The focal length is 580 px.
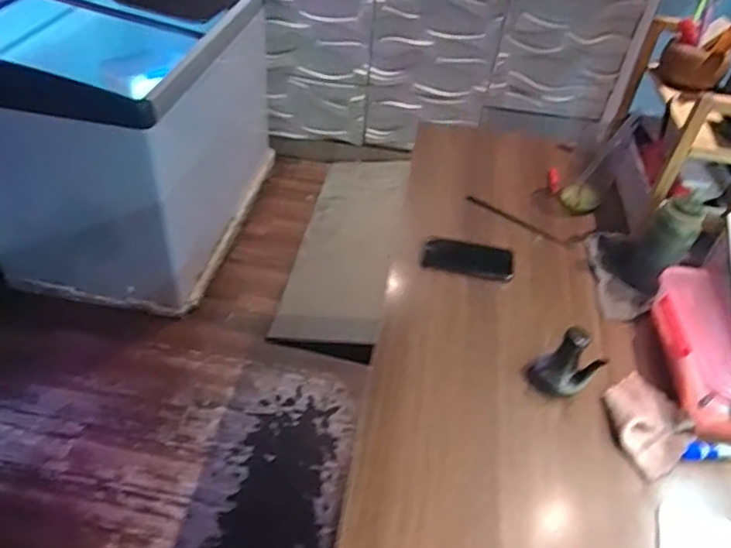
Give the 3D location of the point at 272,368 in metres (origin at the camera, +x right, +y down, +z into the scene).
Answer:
(-0.300, 0.302, 1.849)

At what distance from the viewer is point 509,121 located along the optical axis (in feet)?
8.319

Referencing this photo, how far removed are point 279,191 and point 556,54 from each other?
4.211 feet

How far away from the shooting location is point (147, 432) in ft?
5.443

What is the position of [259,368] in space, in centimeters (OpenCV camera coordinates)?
(-33.9, 30.5, 184.9)

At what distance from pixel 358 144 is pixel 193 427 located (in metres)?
1.554

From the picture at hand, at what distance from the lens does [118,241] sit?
5.965 ft

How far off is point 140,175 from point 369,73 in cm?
124.0

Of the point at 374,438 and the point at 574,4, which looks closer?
the point at 374,438

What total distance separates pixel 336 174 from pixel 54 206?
1.310 m

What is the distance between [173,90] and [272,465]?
3.618ft

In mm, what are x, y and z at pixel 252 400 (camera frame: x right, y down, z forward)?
(-343, 383, 1743)

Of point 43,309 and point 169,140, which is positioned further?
point 43,309

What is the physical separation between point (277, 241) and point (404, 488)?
5.797ft

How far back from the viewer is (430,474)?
2.243 feet

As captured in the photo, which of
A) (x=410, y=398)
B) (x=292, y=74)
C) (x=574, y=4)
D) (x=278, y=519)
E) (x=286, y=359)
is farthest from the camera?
(x=292, y=74)

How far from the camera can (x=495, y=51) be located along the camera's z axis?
2.360m

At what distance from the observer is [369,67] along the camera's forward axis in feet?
8.209

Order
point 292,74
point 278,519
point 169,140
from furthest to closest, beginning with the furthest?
point 292,74, point 169,140, point 278,519

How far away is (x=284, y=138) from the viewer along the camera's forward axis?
2700 millimetres

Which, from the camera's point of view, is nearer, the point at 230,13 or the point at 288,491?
the point at 288,491

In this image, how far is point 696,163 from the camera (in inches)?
39.75

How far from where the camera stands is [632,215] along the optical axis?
1.098 meters
